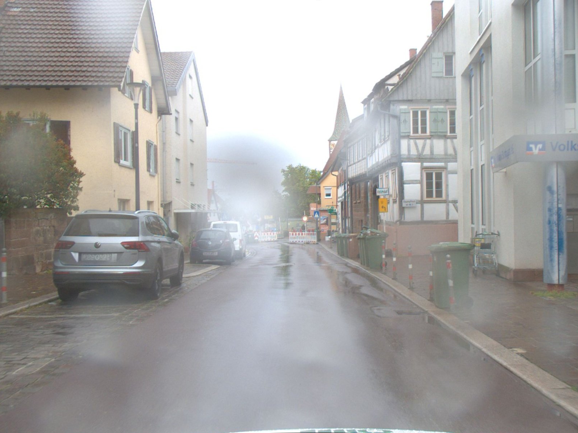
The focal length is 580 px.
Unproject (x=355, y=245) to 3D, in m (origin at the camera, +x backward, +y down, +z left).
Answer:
(-26.92, 1.27, -3.08)

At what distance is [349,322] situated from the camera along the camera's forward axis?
344 inches

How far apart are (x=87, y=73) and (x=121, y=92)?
1.84 meters

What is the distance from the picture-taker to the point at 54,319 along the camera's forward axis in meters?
10.0

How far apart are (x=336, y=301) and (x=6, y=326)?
5.60 meters

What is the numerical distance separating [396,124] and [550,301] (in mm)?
16436

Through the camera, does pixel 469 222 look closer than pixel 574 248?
No

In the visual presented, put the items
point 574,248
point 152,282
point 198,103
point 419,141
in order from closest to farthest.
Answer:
point 152,282 → point 574,248 → point 419,141 → point 198,103

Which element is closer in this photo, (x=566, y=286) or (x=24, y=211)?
(x=566, y=286)

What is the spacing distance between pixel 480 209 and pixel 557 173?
7777 mm

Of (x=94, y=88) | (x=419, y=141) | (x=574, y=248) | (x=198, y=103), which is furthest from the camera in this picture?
(x=198, y=103)

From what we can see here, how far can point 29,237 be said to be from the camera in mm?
15617

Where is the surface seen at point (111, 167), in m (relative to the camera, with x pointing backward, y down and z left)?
(-23.07, -1.82, 6.91)

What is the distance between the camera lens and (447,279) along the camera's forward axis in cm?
967

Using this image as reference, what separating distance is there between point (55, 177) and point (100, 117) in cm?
848

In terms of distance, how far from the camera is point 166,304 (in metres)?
10.5

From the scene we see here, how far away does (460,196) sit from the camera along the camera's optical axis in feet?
69.0

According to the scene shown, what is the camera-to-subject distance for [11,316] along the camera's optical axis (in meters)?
9.32

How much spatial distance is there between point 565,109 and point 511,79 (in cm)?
210

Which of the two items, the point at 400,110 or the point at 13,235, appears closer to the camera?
the point at 13,235

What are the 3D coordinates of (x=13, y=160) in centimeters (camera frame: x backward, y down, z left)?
(-1437, -129, 663)

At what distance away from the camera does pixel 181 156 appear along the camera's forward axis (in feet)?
120

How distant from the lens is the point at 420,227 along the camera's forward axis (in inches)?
1016
